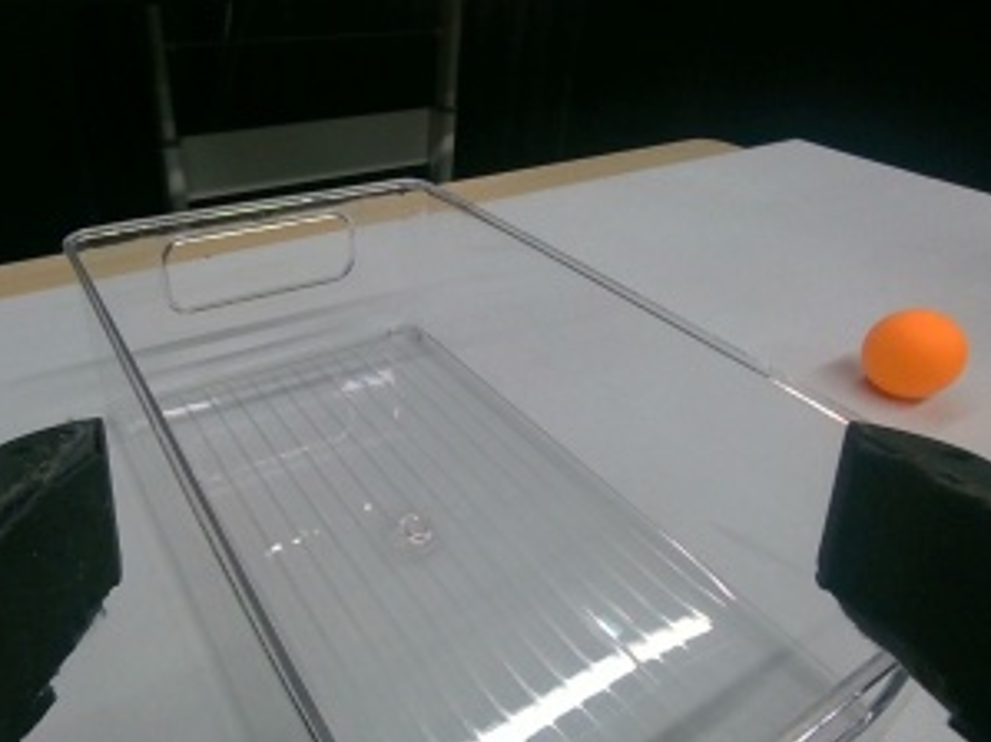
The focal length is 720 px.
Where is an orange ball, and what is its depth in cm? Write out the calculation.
Pixel: (913, 342)
Opposite edges: (914, 309), (914, 399)
Size in the image = 399 - 309 = 90 px
Real size ≈ 4.0 cm
Depth = focal length * real size / size in the image = 720 * 4.0 / 90 = 32.0 cm
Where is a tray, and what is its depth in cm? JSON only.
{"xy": [415, 405], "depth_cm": 31.9}
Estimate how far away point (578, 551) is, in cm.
25.1
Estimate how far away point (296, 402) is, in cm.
31.8
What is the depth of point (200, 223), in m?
0.289
